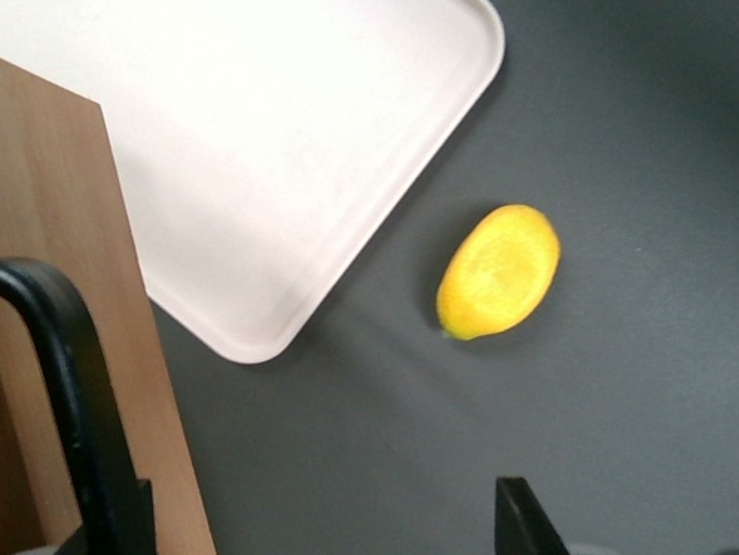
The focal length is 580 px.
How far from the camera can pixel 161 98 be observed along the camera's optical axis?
1.209 ft

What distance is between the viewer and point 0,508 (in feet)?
0.426

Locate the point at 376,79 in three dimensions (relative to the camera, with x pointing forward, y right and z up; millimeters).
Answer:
(354, 4, 121)

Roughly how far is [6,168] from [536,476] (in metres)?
0.333

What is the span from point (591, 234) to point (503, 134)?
0.265 feet

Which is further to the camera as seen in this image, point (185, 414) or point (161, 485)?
point (185, 414)

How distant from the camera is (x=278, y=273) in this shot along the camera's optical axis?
37.0cm

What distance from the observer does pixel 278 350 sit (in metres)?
0.371

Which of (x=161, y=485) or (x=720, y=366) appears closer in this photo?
(x=161, y=485)

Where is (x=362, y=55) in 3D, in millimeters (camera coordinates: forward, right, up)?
(354, -5, 136)

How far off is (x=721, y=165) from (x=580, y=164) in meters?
0.080

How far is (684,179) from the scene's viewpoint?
343mm

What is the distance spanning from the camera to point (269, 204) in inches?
14.45

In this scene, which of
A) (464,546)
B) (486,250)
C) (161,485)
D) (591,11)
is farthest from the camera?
(464,546)

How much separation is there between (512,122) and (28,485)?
1.013ft

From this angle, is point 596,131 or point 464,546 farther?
point 464,546

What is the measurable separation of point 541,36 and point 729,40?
0.105m

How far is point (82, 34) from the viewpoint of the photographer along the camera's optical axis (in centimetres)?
37.1

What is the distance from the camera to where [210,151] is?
0.368 metres

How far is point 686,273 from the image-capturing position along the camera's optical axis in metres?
0.347

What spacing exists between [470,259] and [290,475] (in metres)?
0.191

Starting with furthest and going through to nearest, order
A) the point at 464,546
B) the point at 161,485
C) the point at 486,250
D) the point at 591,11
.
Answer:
the point at 464,546, the point at 591,11, the point at 486,250, the point at 161,485

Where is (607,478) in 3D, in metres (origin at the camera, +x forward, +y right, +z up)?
(0.361, 0.150, -0.127)
